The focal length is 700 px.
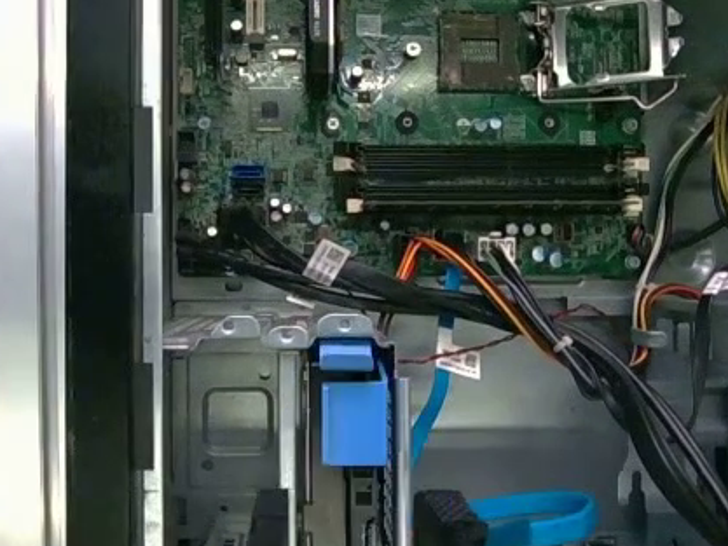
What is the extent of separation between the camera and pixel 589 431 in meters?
0.390

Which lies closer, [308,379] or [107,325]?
[107,325]

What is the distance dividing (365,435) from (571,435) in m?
0.207

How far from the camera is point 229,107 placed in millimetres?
352

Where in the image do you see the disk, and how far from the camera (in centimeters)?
(348,405), 21.8 centimeters

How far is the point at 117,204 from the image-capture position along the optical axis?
194mm

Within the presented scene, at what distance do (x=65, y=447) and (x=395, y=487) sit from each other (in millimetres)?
101

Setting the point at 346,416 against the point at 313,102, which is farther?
the point at 313,102

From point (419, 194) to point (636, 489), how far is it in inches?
6.75

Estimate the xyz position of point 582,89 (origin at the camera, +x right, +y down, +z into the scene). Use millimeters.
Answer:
(113, -95, 365)

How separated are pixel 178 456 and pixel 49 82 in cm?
21.4

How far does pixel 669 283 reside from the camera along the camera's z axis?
0.385 meters

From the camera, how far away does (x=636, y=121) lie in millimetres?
372

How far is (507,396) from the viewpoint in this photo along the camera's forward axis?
0.386 metres

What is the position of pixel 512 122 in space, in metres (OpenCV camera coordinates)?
(0.077, -0.079, 0.367)

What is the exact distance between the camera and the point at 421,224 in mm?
357

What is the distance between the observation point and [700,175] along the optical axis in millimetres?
386

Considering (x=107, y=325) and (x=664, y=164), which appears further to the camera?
(x=664, y=164)

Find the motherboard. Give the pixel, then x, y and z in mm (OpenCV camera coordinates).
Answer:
(456, 54), at (48, -114, 363)
